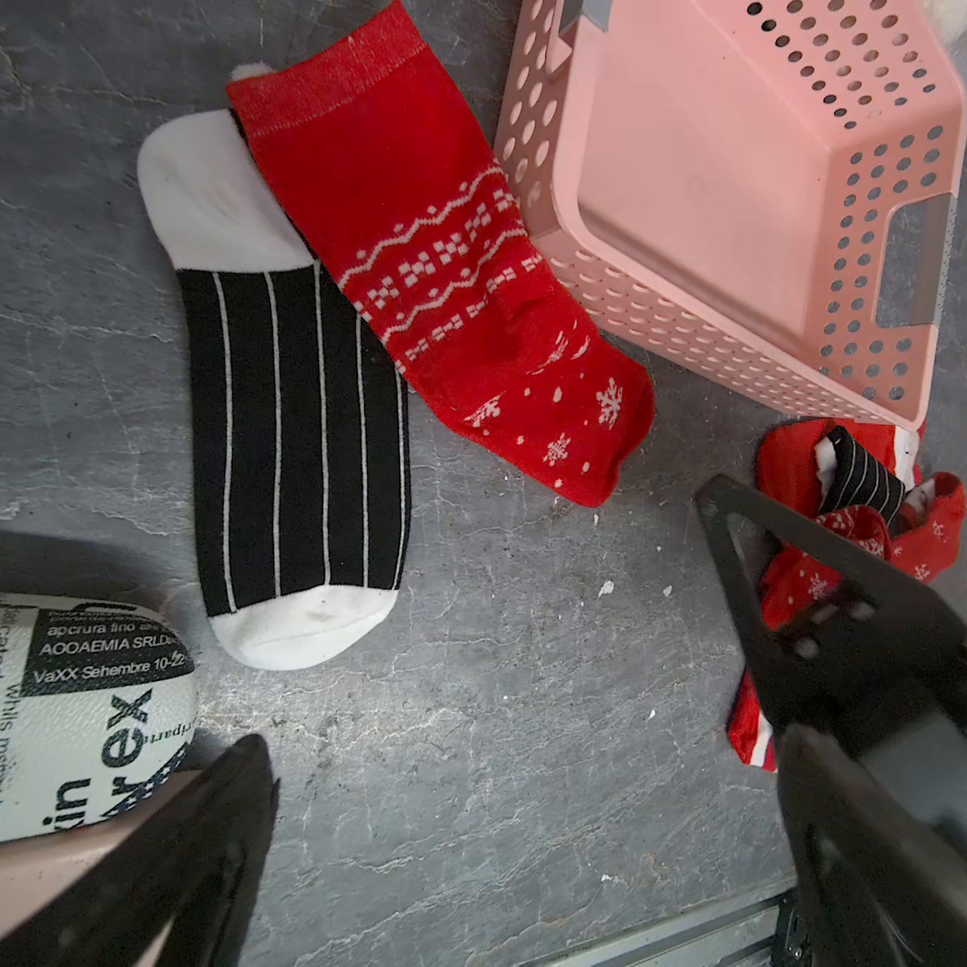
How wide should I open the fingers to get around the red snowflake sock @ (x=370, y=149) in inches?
2.7 inches
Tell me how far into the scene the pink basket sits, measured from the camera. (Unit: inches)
13.0 inches
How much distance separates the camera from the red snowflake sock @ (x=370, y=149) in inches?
7.7 inches
